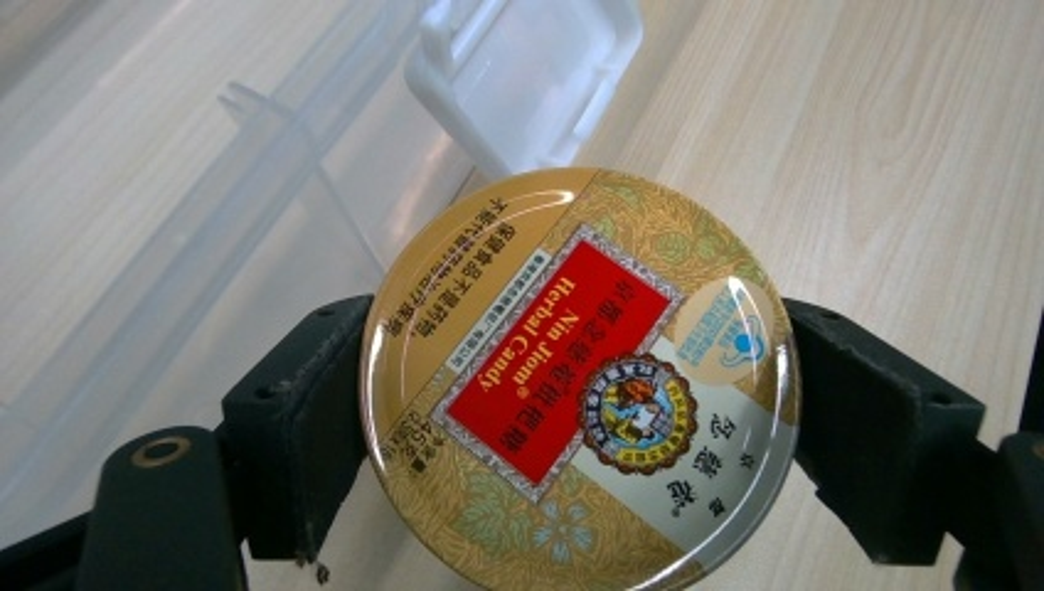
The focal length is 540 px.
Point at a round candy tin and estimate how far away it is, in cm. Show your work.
Location: (582, 395)
Opposite edges: (363, 379), (799, 379)
Size in the image = 799 − 363 = 436 px
Real size ≈ 6.5 cm
Depth = focal length × real size / size in the image = 540 × 6.5 / 436 = 8.1 cm
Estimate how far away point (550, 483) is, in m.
0.075
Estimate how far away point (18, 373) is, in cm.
17.3
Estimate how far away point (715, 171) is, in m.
0.207
